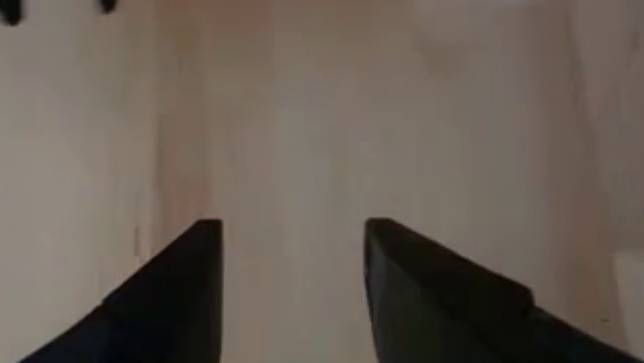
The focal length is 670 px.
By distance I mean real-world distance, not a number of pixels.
### How far is the point at (x=146, y=216) from the point at (x=501, y=296)? No need to be exact. Spell it out.
Seventeen centimetres.

### How far is the point at (x=483, y=240) from the point at (x=530, y=132)? No need to be exact. Spell it out.
Three centimetres.

### How far is the point at (x=444, y=115) from the point at (x=624, y=56)? No need to be exact. Spell it out.
Five centimetres.

### Report the depth value at the point at (x=146, y=216). No need to be exact. Spell it out.
Twenty-three centimetres.

### Depth estimate for the point at (x=483, y=240), please. No need to be exact. Spell it out.
Twenty centimetres.

### Depth to the point at (x=318, y=140), please. No need to be exact. Spell it out.
Twenty-two centimetres.

